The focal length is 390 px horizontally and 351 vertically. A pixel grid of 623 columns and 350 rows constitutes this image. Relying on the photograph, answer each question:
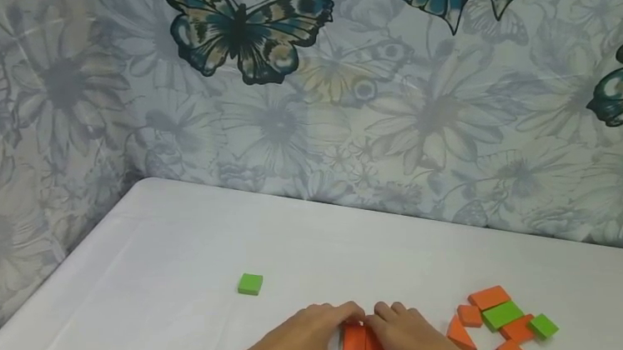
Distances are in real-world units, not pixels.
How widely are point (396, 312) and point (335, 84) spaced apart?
0.376m

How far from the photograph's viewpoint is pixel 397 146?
64.2 cm

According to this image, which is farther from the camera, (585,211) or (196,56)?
(585,211)

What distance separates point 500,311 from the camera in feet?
1.897

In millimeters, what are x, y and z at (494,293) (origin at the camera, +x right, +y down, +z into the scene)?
(290, 207, 605)

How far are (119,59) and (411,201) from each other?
56.5 cm

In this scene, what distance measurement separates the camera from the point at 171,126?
704 mm

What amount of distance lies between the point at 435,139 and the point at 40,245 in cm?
60.8

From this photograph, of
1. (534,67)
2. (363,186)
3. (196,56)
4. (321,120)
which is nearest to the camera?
(534,67)

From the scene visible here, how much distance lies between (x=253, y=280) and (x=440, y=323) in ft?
0.950

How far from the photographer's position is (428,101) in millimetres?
567

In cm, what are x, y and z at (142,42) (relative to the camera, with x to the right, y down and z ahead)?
(-25.3, -22.3, 60.2)

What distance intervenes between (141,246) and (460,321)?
0.513 m

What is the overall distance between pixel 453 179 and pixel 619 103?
269 mm

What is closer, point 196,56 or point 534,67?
point 534,67

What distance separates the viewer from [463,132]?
60.8 cm

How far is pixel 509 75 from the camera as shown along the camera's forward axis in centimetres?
52.9

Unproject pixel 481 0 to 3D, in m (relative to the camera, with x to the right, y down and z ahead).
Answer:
(0.212, -0.243, 0.464)

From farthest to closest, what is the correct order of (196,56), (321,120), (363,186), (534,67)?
(363,186) → (321,120) → (196,56) → (534,67)

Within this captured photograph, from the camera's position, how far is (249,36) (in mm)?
569

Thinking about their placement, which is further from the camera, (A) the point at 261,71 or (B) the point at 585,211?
(B) the point at 585,211

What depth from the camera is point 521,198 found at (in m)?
0.670

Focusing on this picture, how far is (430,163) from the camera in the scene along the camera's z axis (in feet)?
2.180
